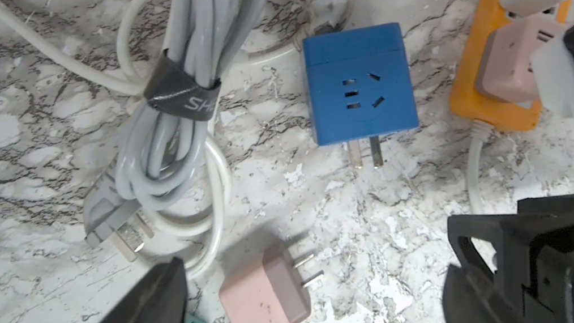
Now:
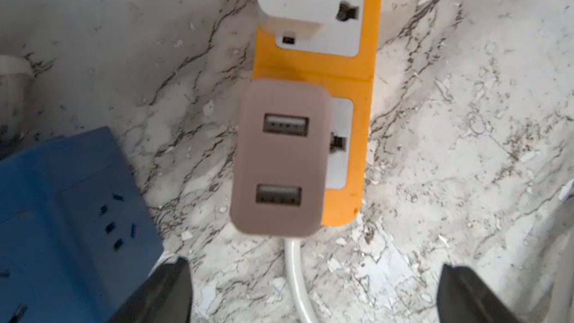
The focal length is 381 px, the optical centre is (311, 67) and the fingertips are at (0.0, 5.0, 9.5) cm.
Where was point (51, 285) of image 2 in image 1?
[398, 91]
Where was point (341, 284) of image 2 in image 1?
[495, 187]
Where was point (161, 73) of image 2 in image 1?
[412, 21]
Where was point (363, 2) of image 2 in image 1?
[557, 10]
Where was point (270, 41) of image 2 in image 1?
[500, 13]
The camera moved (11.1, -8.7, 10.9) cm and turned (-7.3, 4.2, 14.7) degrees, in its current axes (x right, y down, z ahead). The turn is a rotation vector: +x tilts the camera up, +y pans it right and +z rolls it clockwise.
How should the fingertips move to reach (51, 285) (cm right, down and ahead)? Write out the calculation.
In image 1: (398, 91)
Lens distortion: small
Corrected for the turn = (398, 91) rotated by (7.3, -4.2, -14.7) degrees = (367, 24)
Shift in x = 367 - 51 = 316 px
Pixels from centre = 367 - 311 = 56 px
Depth = (focal length · move right - pixels from centre · move ahead) / shift = (381 · 11.1 - 56 · 10.9) / 316 = (4229.1 - 610.4) / 316 = 3618.7 / 316 = 11.5 cm
Right of the camera ≈ -7.9 cm
Down from the camera ≈ 6.2 cm
From the fingertips = (right, down, depth) - fingertips = (-7.9, 6.2, 11.5) - (0.0, 5.0, 9.5) = (-7.9, 1.2, 2.0) cm
If I closed now, would that point be between the fingertips? no
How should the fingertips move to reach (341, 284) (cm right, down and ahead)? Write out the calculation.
In image 1: (495, 187)
Lens distortion: small
Corrected for the turn = (495, 187) rotated by (7.3, -4.2, -14.7) degrees = (475, 89)
Shift in y = 89 - 284 = -195 px
Pixels from centre = 89 - 67 = 22 px
Depth = (focal length · move down - pixels from centre · move ahead) / shift = (381 · (-8.7) - 22 · 10.9) / (-195) = (-3314.7 - 239.8) / (-195) = -3554.5 / (-195) = 18.2 cm
Right of the camera ≈ 1.4 cm
Down from the camera ≈ 9.7 cm
From the fingertips = (right, down, depth) - fingertips = (1.4, 9.7, 18.2) - (0.0, 5.0, 9.5) = (1.4, 4.7, 8.7) cm
If I closed now, would that point be between the fingertips? no
